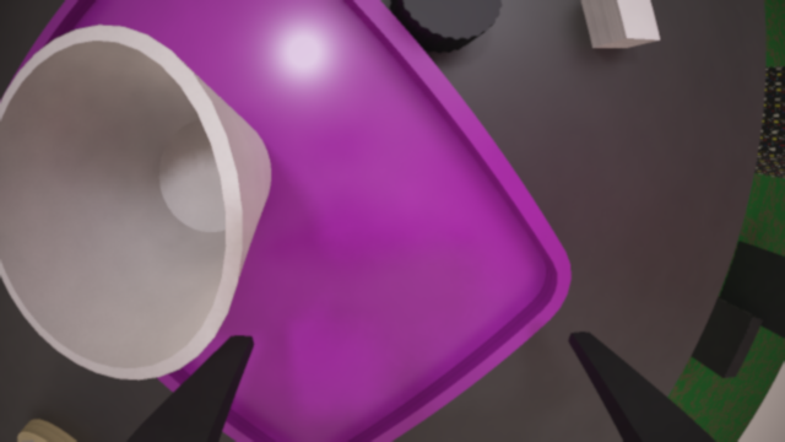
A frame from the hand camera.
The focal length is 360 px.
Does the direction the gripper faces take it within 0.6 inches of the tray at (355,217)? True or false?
false
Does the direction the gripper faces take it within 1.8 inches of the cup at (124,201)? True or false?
false
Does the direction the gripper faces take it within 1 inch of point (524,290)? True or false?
false
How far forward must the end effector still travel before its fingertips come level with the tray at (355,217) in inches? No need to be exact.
2
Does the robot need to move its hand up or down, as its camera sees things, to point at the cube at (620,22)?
up
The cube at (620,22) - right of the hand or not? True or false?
true
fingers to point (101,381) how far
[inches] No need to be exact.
8
